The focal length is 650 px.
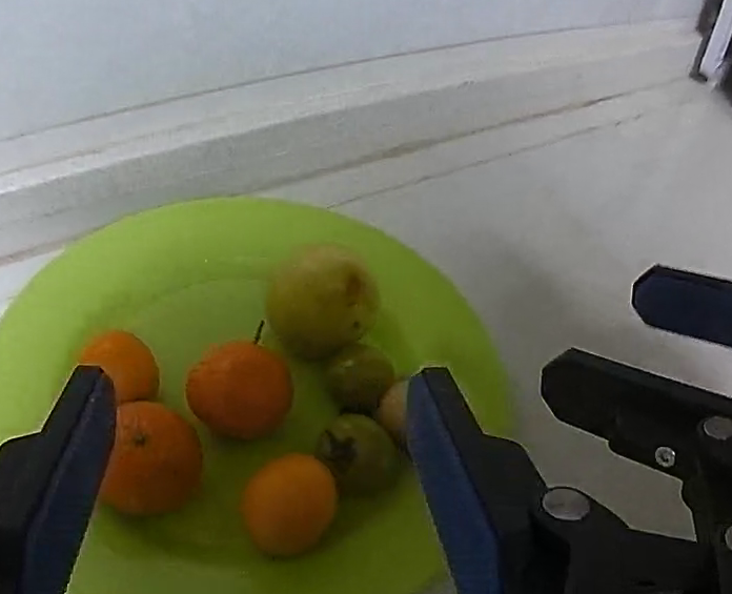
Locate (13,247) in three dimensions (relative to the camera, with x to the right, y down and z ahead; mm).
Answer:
(-182, -22, 298)

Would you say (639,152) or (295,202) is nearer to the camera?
(295,202)

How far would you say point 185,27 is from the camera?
0.284 metres

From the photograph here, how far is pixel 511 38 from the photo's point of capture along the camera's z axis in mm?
417

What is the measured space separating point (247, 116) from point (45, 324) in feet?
0.508

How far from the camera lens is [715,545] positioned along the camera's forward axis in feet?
0.243

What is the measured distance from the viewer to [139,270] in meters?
0.293

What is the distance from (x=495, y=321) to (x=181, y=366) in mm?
155

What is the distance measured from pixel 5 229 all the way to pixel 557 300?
0.291 m

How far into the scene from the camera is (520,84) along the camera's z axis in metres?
0.428

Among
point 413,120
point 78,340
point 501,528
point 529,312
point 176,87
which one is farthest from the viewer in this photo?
point 413,120

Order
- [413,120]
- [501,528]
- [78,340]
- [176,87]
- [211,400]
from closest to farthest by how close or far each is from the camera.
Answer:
[501,528], [211,400], [78,340], [176,87], [413,120]

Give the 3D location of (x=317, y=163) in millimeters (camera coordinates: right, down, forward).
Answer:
(-28, -79, 375)

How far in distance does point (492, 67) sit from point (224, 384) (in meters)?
0.291

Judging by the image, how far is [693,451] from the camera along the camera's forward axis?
110mm

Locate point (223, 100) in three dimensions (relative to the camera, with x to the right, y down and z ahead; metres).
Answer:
(-0.074, -0.104, 0.324)

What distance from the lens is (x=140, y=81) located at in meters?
0.291

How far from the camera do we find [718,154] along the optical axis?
0.477 metres

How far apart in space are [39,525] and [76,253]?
235 millimetres

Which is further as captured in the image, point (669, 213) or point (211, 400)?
point (669, 213)

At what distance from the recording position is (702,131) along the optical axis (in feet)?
1.630

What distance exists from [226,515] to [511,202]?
0.255 metres
